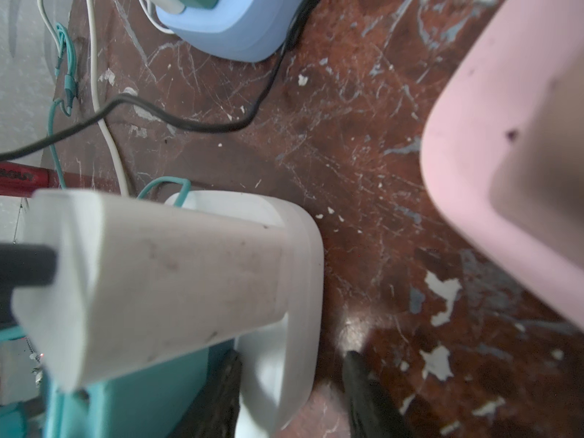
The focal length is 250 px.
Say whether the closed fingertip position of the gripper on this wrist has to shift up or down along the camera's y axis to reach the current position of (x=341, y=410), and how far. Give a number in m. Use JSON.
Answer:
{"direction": "down", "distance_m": 0.025}

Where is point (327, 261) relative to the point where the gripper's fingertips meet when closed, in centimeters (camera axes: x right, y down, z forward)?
(1.8, -3.3, 1.8)

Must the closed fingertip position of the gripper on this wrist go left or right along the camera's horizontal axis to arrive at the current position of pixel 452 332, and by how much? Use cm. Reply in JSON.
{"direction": "right", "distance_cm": 5.7}

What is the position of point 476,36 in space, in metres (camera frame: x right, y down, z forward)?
(0.063, -0.059, 0.086)

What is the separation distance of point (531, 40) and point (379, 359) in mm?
100

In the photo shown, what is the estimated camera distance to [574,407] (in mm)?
68

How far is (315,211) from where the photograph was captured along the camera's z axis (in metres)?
0.12

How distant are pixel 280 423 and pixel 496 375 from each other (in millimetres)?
75

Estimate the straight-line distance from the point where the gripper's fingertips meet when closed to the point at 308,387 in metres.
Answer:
0.02

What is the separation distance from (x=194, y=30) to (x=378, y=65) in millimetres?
96

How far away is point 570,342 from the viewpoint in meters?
0.07

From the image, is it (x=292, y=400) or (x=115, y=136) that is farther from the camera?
(x=115, y=136)

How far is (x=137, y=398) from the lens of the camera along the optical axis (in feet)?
0.21

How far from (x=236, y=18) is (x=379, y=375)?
155 millimetres

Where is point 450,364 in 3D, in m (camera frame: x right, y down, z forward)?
(0.054, 0.046, 0.084)

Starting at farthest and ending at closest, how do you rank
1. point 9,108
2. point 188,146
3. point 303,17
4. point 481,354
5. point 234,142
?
1. point 9,108
2. point 188,146
3. point 234,142
4. point 303,17
5. point 481,354

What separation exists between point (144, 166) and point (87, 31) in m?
0.26

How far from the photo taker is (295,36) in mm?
129

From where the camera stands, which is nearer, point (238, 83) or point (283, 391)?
point (283, 391)

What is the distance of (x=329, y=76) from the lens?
0.12m

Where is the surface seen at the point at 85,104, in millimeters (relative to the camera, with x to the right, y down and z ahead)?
(-262, -136, 312)

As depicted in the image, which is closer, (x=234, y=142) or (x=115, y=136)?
(x=234, y=142)

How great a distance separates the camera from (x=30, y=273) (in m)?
0.05

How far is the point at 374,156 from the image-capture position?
10.3 cm

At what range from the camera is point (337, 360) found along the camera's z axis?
4.21 inches

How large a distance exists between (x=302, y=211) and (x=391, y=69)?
0.217ft

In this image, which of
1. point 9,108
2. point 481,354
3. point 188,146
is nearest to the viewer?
point 481,354
